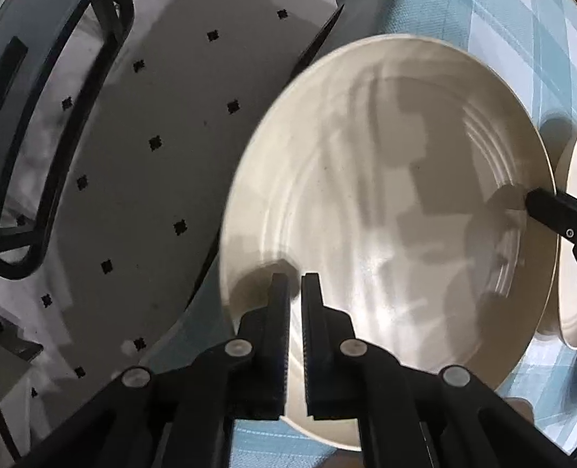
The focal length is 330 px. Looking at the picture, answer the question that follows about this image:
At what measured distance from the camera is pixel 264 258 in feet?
0.398

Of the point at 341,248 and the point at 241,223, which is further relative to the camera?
the point at 341,248

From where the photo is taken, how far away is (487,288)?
6.45 inches

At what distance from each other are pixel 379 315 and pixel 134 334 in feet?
1.649

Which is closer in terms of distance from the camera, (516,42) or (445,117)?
(445,117)

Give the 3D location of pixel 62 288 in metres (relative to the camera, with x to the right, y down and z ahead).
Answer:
(-0.394, 0.107, 0.477)

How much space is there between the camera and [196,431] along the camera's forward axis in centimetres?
5.3

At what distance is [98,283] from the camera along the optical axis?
0.494 meters

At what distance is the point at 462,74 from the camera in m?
0.134

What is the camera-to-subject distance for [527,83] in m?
0.172

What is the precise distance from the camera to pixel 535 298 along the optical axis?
0.154m

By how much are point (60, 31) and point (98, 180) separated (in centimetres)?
26.5

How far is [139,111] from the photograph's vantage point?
1.607 ft

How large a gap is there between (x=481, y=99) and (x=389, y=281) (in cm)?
10.7

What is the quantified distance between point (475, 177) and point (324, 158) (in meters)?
0.089

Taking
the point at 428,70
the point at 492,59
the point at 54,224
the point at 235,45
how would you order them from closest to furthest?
the point at 428,70
the point at 492,59
the point at 54,224
the point at 235,45

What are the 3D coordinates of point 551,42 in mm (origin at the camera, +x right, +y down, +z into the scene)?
(236, -162, 186)

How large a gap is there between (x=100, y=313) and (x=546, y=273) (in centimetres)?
60.0

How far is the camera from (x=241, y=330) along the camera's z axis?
91 millimetres

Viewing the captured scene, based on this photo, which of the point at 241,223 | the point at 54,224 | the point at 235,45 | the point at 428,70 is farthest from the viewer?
the point at 235,45

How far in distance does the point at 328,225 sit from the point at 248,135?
449mm

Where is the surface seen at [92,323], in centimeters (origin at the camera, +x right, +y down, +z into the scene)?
(-34.2, 16.6, 49.5)
